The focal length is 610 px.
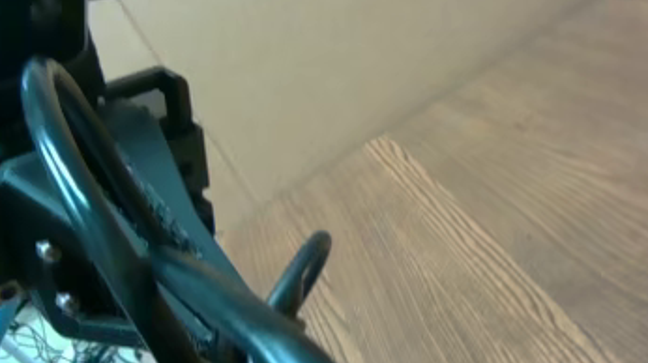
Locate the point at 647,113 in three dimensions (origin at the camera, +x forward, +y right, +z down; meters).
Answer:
(0.630, 0.323, -0.067)

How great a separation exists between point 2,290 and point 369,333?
41.4 cm

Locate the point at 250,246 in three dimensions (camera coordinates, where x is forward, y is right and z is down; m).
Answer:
(0.847, -0.105, 0.091)

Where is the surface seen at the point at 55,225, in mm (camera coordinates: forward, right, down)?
(161, -73, 12)

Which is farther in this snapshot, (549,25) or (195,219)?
(549,25)

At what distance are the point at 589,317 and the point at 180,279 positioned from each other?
1.422ft

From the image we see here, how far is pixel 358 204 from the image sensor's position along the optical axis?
2.568 feet

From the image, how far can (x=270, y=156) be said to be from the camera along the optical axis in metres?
0.913

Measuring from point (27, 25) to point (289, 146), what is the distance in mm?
754

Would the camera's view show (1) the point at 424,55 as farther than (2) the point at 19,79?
Yes

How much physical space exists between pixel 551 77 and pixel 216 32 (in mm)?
443

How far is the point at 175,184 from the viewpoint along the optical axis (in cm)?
17.5

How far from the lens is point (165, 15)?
2.678 ft

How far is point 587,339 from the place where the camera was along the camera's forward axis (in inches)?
17.20

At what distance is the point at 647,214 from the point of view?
51.2cm

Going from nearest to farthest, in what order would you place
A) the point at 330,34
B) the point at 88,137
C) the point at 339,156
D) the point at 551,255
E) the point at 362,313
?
the point at 88,137 < the point at 551,255 < the point at 362,313 < the point at 330,34 < the point at 339,156

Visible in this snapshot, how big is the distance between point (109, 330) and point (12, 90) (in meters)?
0.076

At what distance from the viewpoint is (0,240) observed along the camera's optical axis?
18.0cm

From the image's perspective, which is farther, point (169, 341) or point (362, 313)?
point (362, 313)

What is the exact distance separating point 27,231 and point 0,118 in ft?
0.120

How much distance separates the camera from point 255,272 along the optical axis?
774 mm

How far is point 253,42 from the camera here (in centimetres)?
85.2

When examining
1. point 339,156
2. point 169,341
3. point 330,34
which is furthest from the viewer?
point 339,156
